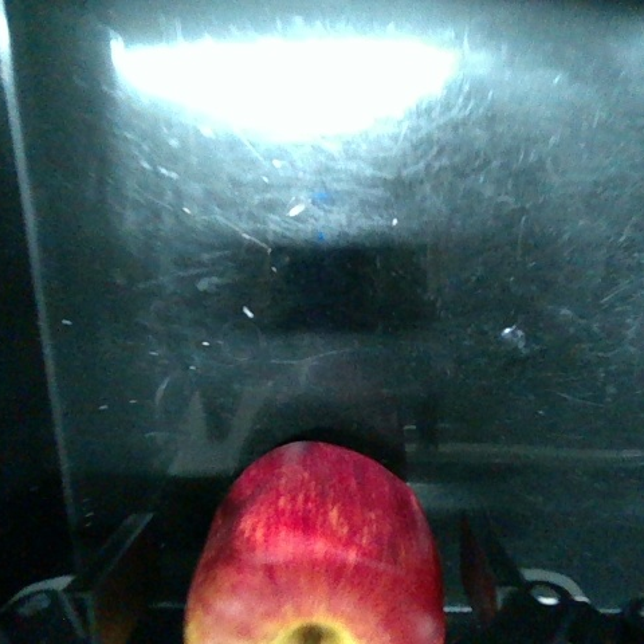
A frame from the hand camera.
[request] State the distance between the gripper fingertips and the apple at (321, 556). (in inches)
[reply] 1.5 inches
